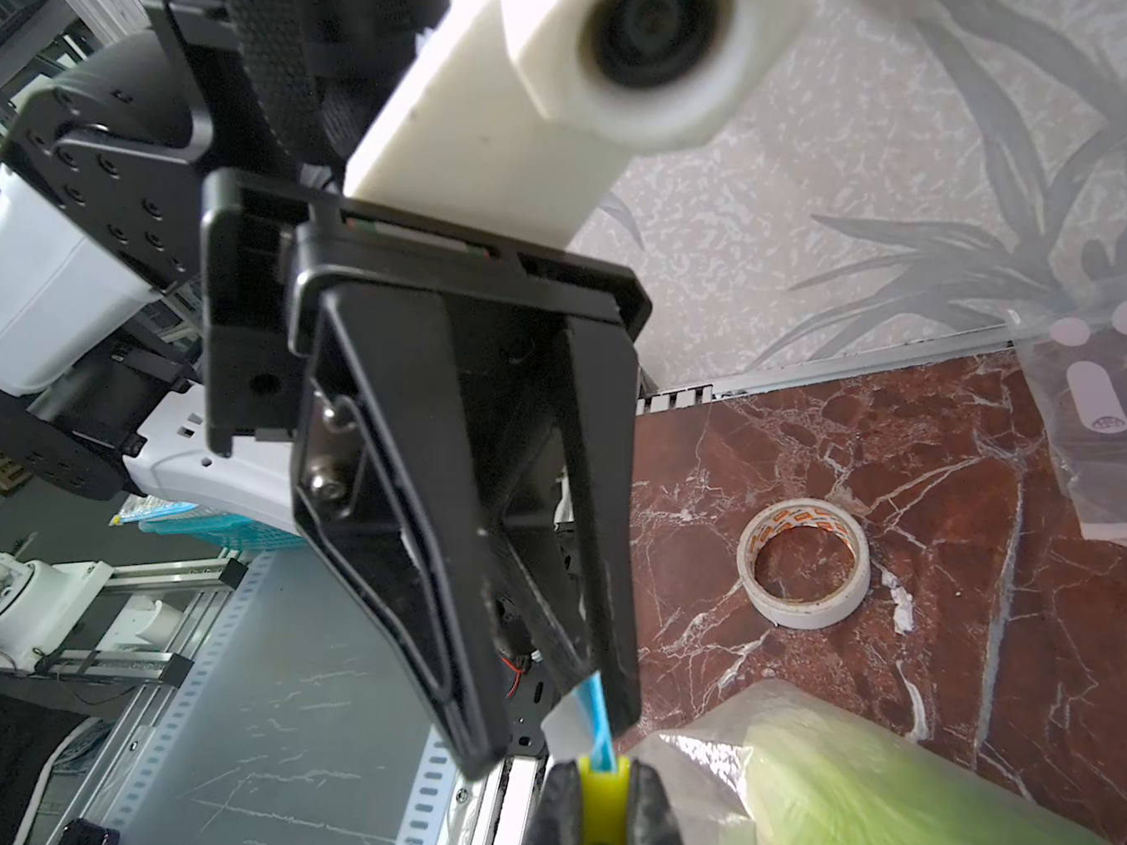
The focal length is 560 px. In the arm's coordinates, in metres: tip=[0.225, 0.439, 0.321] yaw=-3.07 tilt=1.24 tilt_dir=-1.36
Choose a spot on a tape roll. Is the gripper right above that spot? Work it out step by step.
Tape roll: pixel (807, 615)
Going straight down, the gripper lands at: (600, 789)
Offset right in the picture ≈ 0.044 m
Offset up in the picture ≈ 0.173 m
Picture right, in the arm's axes = (cos(yaw), sin(yaw)) = (cos(-3.07), sin(-3.07)) = (-0.997, -0.072)
Picture up, in the arm's axes = (-sin(yaw), cos(yaw)) = (0.072, -0.997)
Move = offset right × picture right + offset up × picture up = 0.044 × (-0.997, -0.072) + 0.173 × (0.072, -0.997) = (-0.031, -0.176) m
New position = tip + move = (0.225, 0.439) + (-0.031, -0.176) = (0.194, 0.263) m
Length of the move = √((-0.031)² + (-0.176)²) = 0.179 m
Lined up (within 0.02 m)? 0.179 ≥ 0.02, so no
